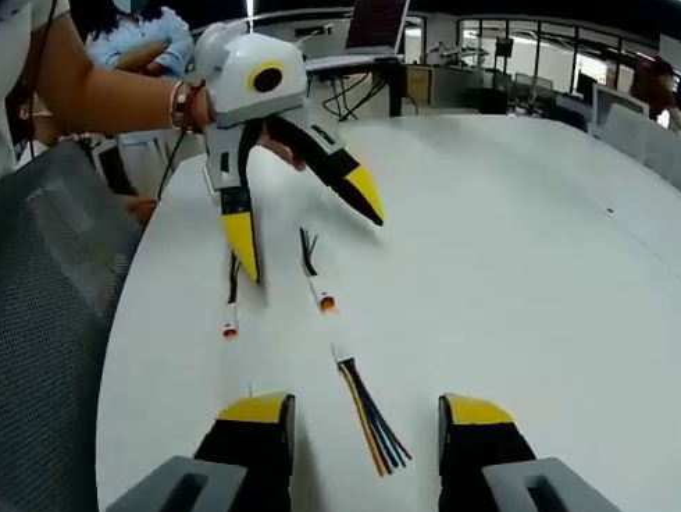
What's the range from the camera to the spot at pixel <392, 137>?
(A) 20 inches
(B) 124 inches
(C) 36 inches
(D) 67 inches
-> A
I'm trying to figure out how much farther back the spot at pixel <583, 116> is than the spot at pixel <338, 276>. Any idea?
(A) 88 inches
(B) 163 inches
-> A
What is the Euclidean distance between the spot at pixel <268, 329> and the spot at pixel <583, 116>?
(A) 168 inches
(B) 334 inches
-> A
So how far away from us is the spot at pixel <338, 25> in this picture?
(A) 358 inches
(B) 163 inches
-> B
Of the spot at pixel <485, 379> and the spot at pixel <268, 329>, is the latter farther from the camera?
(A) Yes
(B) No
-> A
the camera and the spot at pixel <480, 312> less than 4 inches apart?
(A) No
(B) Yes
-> A
